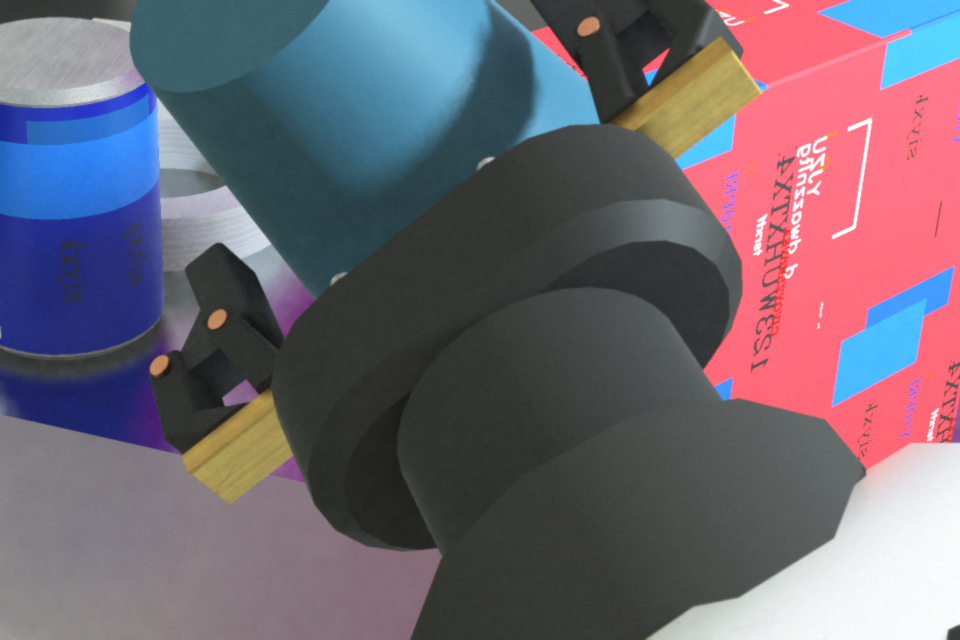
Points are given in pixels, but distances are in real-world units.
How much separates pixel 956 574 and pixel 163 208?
60.4 centimetres

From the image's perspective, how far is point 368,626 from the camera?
0.657m

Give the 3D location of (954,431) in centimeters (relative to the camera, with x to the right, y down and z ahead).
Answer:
(17.4, 4.1, 77.1)

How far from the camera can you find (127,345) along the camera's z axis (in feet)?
2.613

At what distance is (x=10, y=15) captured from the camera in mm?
3396

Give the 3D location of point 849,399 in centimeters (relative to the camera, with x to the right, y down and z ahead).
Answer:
(10.4, 2.2, 59.2)

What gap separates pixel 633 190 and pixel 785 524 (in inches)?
3.31

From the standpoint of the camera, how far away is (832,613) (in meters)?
0.267

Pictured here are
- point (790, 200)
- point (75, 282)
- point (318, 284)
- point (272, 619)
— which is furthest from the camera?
point (75, 282)

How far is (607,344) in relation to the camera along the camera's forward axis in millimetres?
341

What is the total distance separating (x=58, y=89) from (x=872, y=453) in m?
0.310

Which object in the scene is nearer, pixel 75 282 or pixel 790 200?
pixel 790 200

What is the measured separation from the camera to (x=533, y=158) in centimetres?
36.6

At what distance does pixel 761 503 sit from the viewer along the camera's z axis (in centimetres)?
29.6

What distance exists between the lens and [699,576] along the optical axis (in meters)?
0.285

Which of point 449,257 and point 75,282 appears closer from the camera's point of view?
point 449,257

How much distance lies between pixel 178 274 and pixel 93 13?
2.665 metres

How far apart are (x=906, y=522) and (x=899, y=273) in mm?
301

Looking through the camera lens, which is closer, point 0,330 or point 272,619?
point 272,619

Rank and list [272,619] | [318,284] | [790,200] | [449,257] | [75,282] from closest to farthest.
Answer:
[449,257], [318,284], [790,200], [272,619], [75,282]

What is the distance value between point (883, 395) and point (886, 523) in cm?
31.9

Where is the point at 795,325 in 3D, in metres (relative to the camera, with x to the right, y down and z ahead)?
(0.083, 0.001, 0.555)

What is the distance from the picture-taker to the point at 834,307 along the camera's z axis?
1.856 feet
